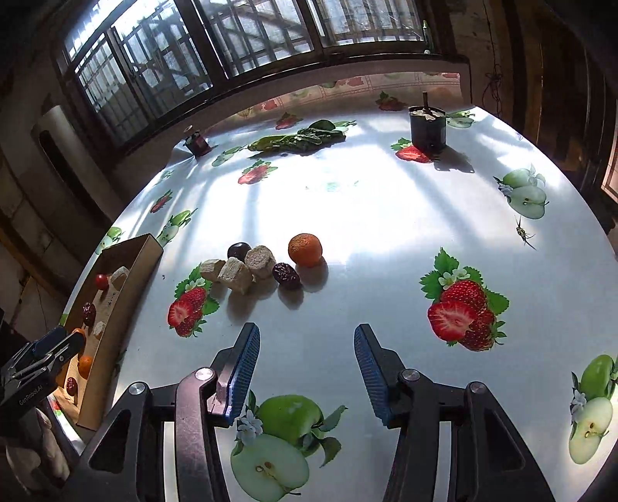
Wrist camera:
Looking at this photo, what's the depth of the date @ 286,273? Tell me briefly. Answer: Approximately 20.4cm.
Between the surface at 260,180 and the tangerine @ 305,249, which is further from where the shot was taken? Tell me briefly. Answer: The surface at 260,180.
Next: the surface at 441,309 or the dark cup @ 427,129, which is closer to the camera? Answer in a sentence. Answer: The surface at 441,309 sits closer.
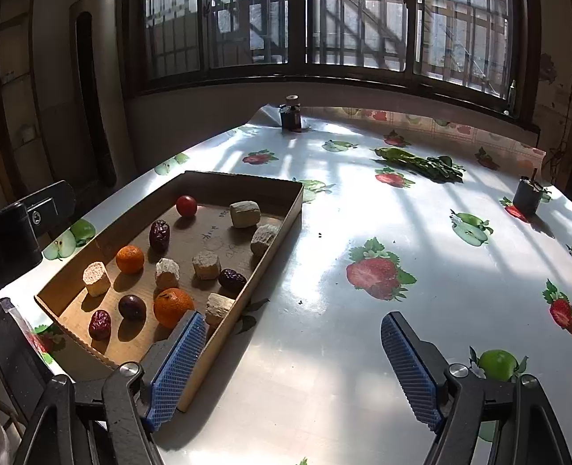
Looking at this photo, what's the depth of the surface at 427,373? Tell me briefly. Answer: Approximately 6.9cm.
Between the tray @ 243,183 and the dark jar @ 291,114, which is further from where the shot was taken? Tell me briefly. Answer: The dark jar.
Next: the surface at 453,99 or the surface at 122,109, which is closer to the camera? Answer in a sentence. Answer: The surface at 453,99 sits closer.
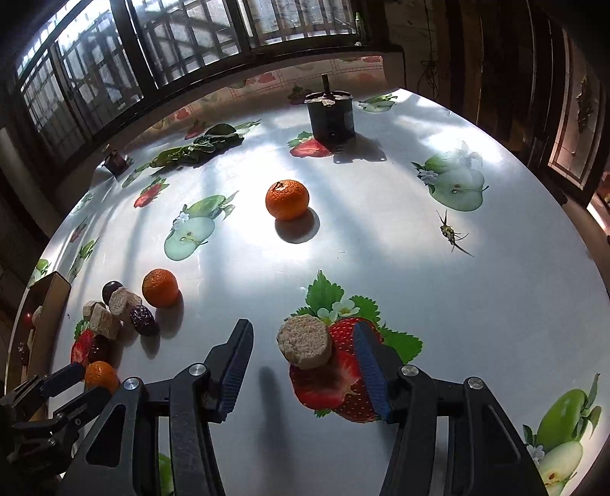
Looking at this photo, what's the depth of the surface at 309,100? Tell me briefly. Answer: Approximately 24.7cm.
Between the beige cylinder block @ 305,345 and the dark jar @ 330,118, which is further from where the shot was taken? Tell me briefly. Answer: The dark jar.
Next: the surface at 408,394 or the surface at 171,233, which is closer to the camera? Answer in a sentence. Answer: The surface at 408,394 sits closer.
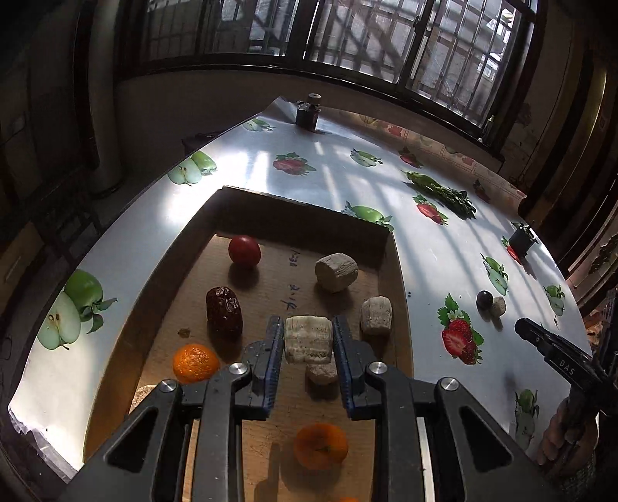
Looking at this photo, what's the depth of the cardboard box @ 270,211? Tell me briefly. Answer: Approximately 25.9cm.
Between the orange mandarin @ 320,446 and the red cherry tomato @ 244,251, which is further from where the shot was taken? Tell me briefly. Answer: The red cherry tomato.
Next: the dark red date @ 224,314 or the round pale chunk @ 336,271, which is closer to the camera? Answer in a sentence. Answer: The dark red date sits closer.
